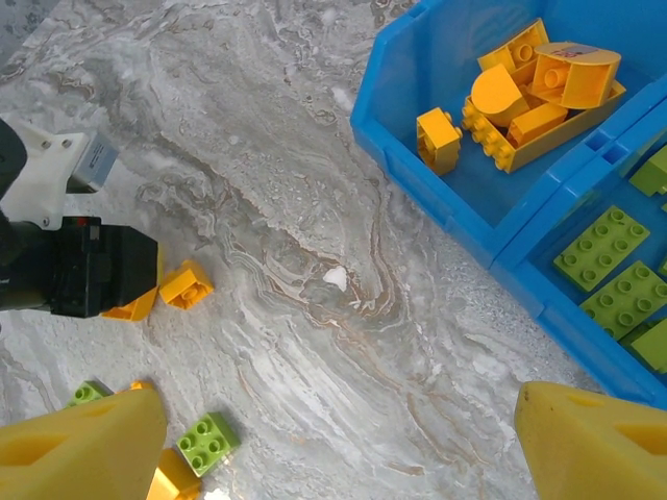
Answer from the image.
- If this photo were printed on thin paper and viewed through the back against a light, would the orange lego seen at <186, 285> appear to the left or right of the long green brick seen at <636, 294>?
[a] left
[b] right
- [b] right
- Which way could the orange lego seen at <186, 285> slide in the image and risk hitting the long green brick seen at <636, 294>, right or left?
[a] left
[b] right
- [b] right
